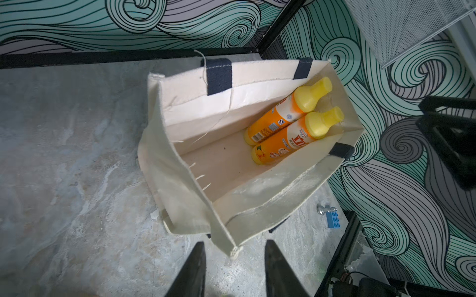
For alignment with the bottle located at (298,104), how much vertical motion in the tool frame does the gripper need? Roughly is fine.
Answer: 0.02 meters up
Is the bottle located at (298,104) rightward of where the gripper currently is? Reply YES or NO.
Answer: YES
From this vantage point, how far off is the bottle located at (298,104)? Roughly is fine.
Answer: 0.33 meters
